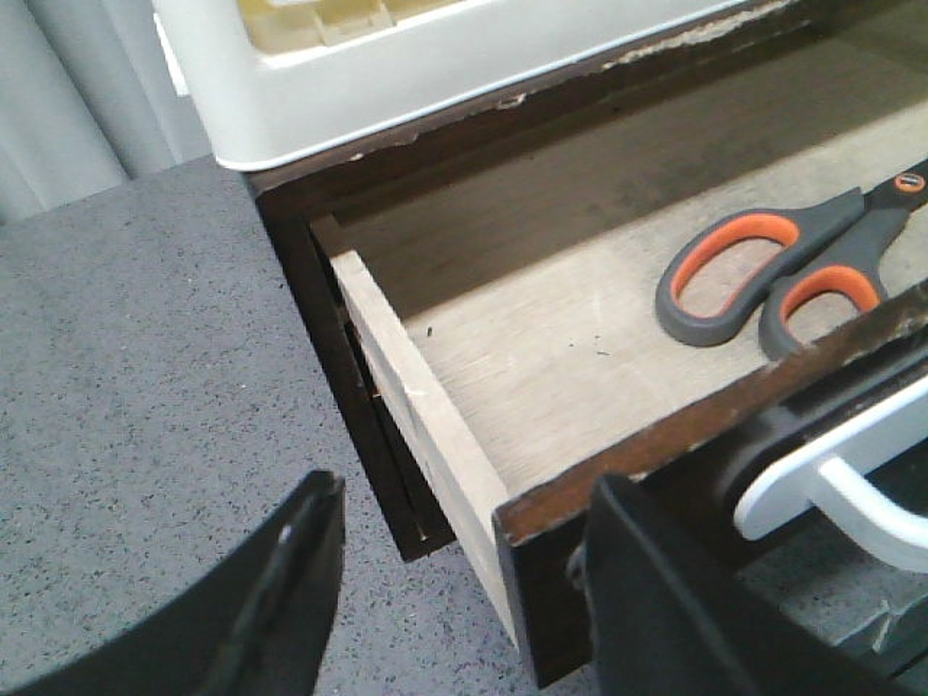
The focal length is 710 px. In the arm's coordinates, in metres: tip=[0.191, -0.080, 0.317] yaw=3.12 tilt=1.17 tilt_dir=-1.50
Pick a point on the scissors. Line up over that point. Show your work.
Scissors: pixel (835, 239)
Where the gripper would land: below the image
Error right in the image ~ 0.130 m
Error up in the image ~ 0.162 m
Image right, in the arm's axes = (cos(yaw), sin(yaw)) = (cos(3.12), sin(3.12)) = (-1.000, 0.022)
Image up, in the arm's axes = (-sin(yaw), cos(yaw)) = (-0.022, -1.000)
Move = error right * image right + error up * image up = 0.130 * (-1.000, 0.022) + 0.162 * (-0.022, -1.000) = (-0.134, -0.159) m
New position = tip + move = (0.191, -0.080) + (-0.134, -0.159) = (0.057, -0.239) m
Distance to move = sqrt((-0.134)**2 + (-0.159)**2) = 0.208 m
Already lined up (within 0.02 m)? 0.208 >= 0.02, so no
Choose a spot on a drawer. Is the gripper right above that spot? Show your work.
Drawer: pixel (498, 271)
Where the gripper would land: below the image
Error right in the image ~ -0.002 m
Error up in the image ~ 0.163 m
Image right, in the arm's axes = (cos(yaw), sin(yaw)) = (cos(3.12), sin(3.12)) = (-1.000, 0.022)
Image up, in the arm's axes = (-sin(yaw), cos(yaw)) = (-0.022, -1.000)
Move = error right * image right + error up * image up = -0.002 * (-1.000, 0.022) + 0.163 * (-0.022, -1.000) = (-0.002, -0.163) m
New position = tip + move = (0.191, -0.080) + (-0.002, -0.163) = (0.189, -0.243) m
Distance to move = sqrt((-0.002)**2 + (-0.163)**2) = 0.163 m
Lined up (within 0.02 m)? 0.163 >= 0.02, so no
